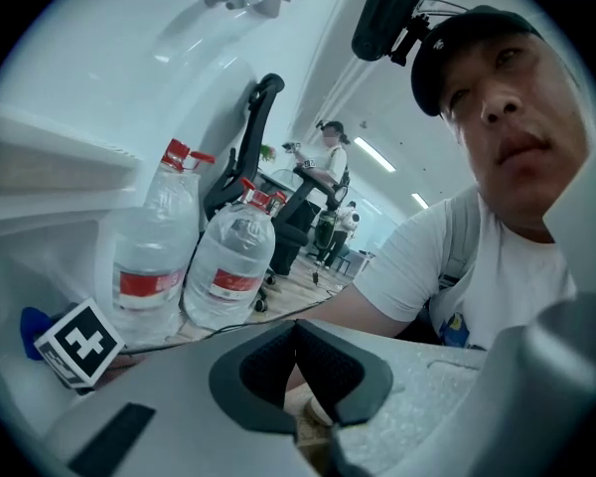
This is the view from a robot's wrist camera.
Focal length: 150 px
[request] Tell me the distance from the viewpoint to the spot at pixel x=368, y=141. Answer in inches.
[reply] ~112.3 in
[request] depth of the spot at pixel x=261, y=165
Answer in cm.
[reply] ~134.3 cm
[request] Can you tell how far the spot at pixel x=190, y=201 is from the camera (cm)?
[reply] ~28.1 cm
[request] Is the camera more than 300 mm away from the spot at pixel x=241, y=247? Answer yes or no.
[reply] yes
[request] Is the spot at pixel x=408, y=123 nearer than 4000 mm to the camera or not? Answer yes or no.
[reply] yes
